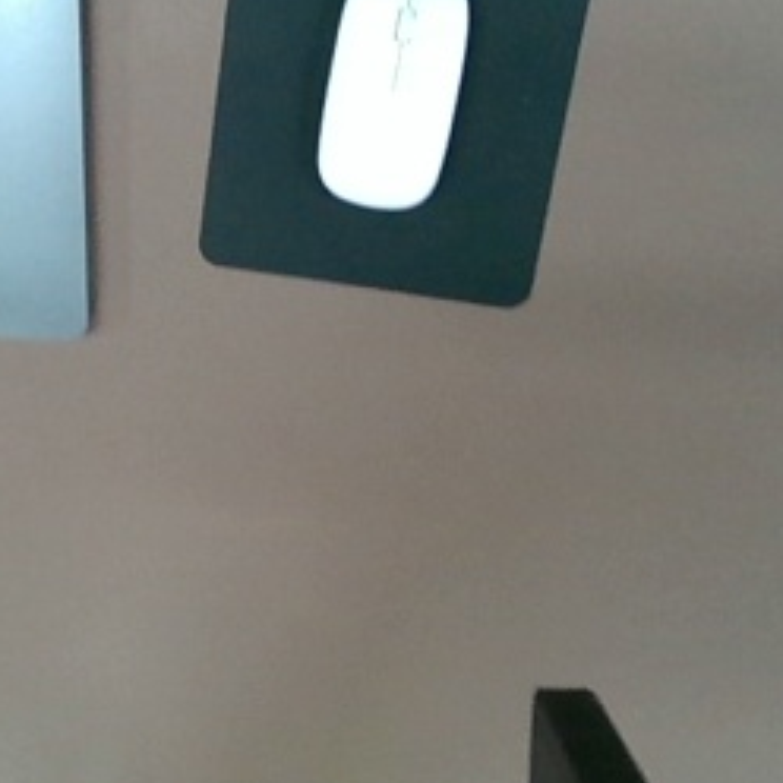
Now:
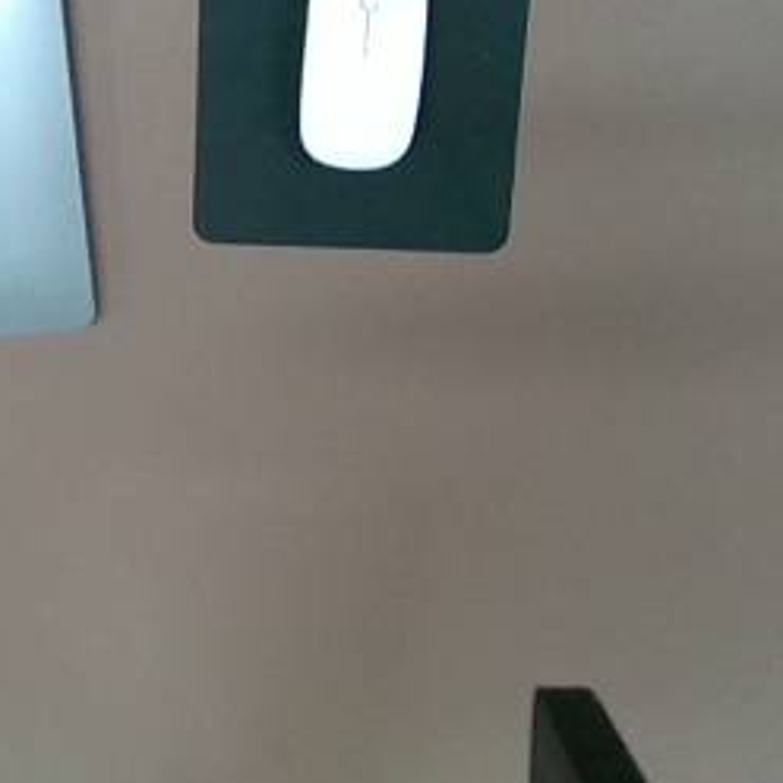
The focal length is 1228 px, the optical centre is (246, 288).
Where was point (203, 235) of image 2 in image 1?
[208, 256]
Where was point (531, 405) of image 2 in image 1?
[537, 470]
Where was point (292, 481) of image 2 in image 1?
[277, 517]
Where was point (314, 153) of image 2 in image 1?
[331, 185]
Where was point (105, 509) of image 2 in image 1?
[83, 522]
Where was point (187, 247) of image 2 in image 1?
[191, 267]
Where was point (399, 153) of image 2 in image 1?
[422, 194]
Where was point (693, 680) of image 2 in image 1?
[677, 769]
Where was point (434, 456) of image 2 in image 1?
[428, 509]
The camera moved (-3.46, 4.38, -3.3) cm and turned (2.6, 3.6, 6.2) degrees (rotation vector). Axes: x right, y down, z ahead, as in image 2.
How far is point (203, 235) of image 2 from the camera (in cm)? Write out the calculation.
Same point in image 1: (208, 256)
Lens distortion: small
With the camera's turn undone = (208, 256) rotated by (-2.6, -3.6, -6.2) degrees = (130, 320)
Shift in y = 320 - 235 = 85 px
Pixels from centre = 320 - 288 = 32 px
Depth = (focal length * move down - pixels from centre * move ahead) / shift = (1228 * 4.38 - 32 * (-3.3)) / 85 = (5378.64 - (-105.6)) / 85 = 5484.24 / 85 = 64.5 cm
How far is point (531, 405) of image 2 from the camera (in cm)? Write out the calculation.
Same point in image 1: (537, 470)
Lens distortion: small
With the camera's turn undone = (537, 470) rotated by (-2.6, -3.6, -6.2) degrees = (479, 496)
Shift in y = 496 - 405 = 91 px
Pixels from centre = 496 - 288 = 208 px
Depth = (focal length * move down - pixels from centre * move ahead) / shift = (1228 * 4.38 - 208 * (-3.3)) / 91 = (5378.64 - (-686.4)) / 91 = 6065.04 / 91 = 66.6 cm
